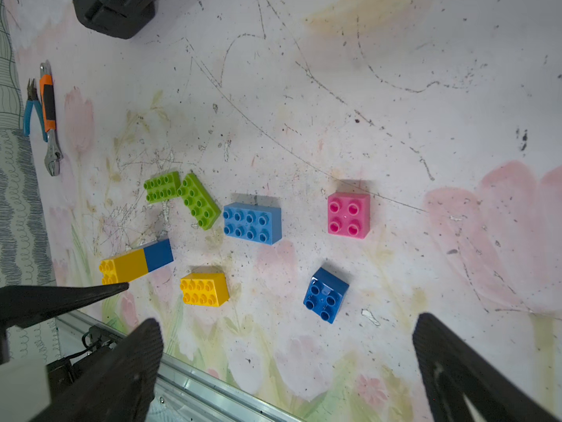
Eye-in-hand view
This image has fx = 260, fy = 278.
From the camera's view, which side of the gripper is the pink brick at 347,204 on, left or right?
[A] right
[B] left
Answer: A
To get farther from the pink brick at 347,204, which way should the gripper slide sideways in the camera's view, right or left?
[A] left
[B] right
Answer: A
If the robot must leave behind whichever item appears nearer the top of the photo, which of the yellow block at 203,286 or the pink brick at 347,204 does it take?
[A] the pink brick
[B] the yellow block
Answer: B
Judging sizes from this photo as if everything were the same distance away, would you overestimate or underestimate the size of the pink brick at 347,204 relative to the yellow block at 203,286?
[A] underestimate
[B] overestimate
Answer: B
Suppose the photo is turned upside down. Does the pink brick at 347,204 end up nearer the top than the yellow block at 203,286?
[A] no
[B] yes
Answer: A
Which fits the blank to make this true, closer to or farther from: 'the pink brick at 347,204 is ___ the camera than the yellow block at 203,286'?
[A] farther from
[B] closer to
Answer: B
